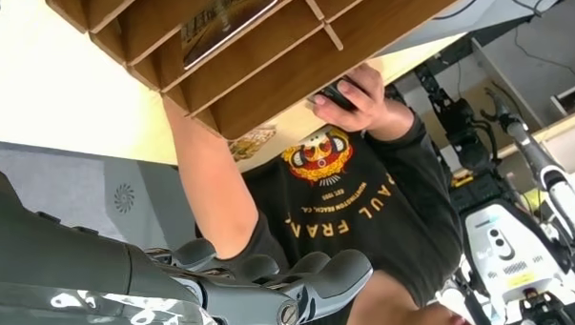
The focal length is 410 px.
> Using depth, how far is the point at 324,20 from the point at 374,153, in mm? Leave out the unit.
552
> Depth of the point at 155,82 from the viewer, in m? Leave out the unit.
0.21
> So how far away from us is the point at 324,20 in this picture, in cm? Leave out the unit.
21
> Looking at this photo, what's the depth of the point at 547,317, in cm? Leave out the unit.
180
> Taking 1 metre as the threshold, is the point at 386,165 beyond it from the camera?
nope
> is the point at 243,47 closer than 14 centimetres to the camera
nope
